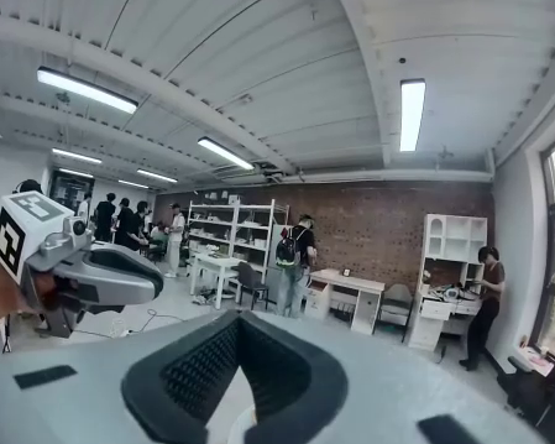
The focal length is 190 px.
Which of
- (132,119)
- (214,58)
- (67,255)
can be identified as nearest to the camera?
(67,255)

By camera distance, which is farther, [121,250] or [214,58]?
[214,58]

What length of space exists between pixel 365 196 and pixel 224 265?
8.935 ft

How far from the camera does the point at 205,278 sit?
4.060 metres

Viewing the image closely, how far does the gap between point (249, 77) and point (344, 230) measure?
2.879 metres

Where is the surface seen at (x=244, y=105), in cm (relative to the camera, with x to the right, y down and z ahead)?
(-36.5, -144.3, 207.5)

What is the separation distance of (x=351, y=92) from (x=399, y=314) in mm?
2929

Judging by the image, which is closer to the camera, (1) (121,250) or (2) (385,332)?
(1) (121,250)

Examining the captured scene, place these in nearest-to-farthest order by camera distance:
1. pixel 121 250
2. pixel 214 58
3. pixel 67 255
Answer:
pixel 67 255
pixel 121 250
pixel 214 58

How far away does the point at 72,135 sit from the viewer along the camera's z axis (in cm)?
232.6

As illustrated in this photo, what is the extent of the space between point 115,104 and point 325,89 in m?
2.228

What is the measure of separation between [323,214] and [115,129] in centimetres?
426.9

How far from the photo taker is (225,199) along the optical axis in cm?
452.8

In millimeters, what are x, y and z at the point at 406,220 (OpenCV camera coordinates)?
(2149, -21, 2937)

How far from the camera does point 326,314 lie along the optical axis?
315.4 cm

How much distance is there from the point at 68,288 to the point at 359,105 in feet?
8.361

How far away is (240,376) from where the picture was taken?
136.2cm

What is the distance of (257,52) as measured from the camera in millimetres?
1285

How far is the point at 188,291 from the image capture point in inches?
124.52

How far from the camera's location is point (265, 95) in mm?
1888

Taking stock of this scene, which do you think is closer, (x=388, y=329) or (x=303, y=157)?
(x=388, y=329)

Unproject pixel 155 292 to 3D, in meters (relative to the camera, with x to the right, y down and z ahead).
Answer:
(-0.128, 0.077, 0.165)

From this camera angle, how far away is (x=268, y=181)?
433.0 cm
